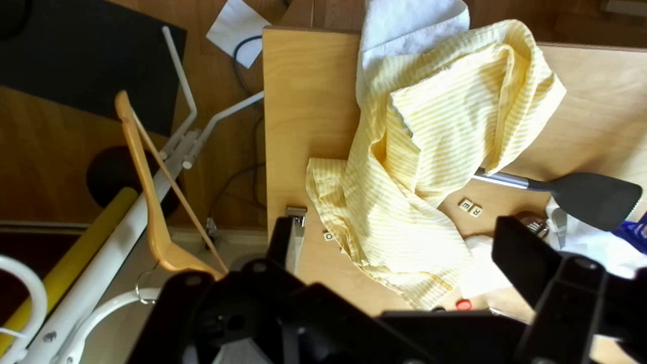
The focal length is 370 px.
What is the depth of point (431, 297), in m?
0.718
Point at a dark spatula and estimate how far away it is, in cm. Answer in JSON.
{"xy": [596, 197], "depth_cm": 60.6}
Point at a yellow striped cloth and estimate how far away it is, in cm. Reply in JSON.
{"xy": [459, 104], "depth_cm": 50.9}
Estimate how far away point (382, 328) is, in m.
0.080
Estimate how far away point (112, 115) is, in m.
1.296
